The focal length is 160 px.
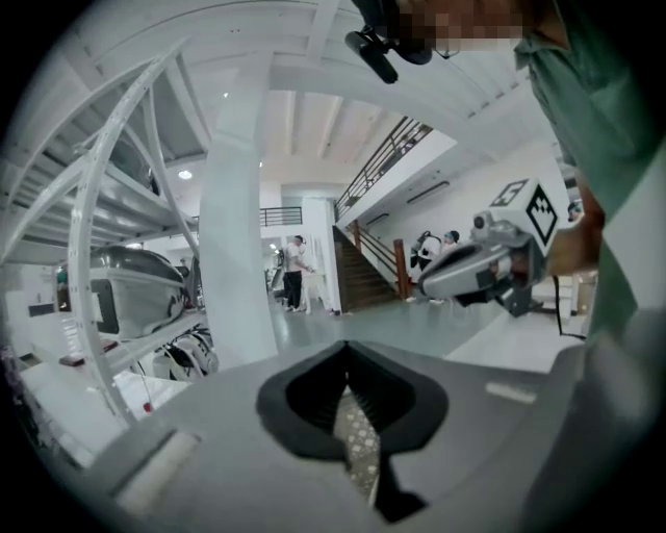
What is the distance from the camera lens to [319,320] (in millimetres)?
2730

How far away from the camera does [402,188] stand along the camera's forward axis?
3366mm

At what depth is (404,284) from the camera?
3.445 m

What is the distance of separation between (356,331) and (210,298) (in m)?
1.991

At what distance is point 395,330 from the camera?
2015mm

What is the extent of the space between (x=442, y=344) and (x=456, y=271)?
1877 millimetres

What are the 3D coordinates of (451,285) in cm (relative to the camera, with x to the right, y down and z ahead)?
(12.1, 2.2, 14.9)

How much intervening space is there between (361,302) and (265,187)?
584.3cm

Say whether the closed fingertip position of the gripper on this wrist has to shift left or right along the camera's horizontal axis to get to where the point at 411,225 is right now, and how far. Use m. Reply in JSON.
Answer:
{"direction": "right", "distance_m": 2.174}

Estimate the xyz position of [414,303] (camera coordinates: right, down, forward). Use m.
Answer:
(1.550, 0.783, 3.027)

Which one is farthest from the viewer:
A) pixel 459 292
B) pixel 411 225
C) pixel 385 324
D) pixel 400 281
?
pixel 411 225

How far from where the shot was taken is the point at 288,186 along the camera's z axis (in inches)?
240.04

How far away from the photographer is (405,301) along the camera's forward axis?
10.706 ft

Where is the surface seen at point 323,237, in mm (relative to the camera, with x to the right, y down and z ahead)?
(-335, -564, 3122)

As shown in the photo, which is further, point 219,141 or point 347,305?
point 347,305

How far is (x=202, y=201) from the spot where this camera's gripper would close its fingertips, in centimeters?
76.6

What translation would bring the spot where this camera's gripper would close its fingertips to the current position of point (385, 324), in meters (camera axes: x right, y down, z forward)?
(0.694, 0.847, 2.165)

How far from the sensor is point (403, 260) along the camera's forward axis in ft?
11.235

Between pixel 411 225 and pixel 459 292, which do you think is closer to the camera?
pixel 459 292

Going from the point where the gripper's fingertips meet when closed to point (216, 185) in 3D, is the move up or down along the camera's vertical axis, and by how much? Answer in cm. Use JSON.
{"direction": "up", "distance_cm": 39.2}

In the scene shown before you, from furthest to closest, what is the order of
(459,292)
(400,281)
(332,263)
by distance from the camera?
(400,281) > (332,263) > (459,292)

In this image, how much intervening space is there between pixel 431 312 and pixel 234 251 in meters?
2.828

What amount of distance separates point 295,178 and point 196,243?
6.800m

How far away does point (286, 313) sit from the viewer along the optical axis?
3.111 meters

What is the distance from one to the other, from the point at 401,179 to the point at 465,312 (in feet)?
9.539

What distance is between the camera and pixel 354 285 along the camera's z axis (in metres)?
3.576

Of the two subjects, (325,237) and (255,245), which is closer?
(255,245)
